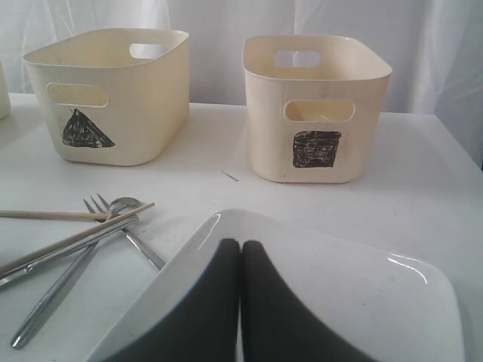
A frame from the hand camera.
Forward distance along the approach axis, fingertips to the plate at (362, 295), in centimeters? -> Estimated 17.1 cm.
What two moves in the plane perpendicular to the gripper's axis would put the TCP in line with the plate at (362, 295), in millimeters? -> The gripper should go 112 mm to the right and 154 mm down.
